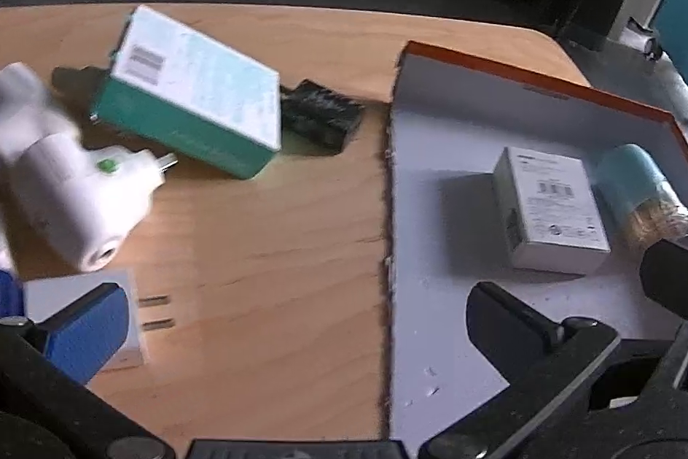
### Pulling the teal box at column 193, row 97 toward the side edge of the photo it's closest to: right or left?
left

### Going by the picture, should the white plug adapter be shifted right or left to make it more off-centre?
left

### Suppose the teal box at column 193, row 97 gets bumped leftward in the photo. Does that move it toward the centre?
no

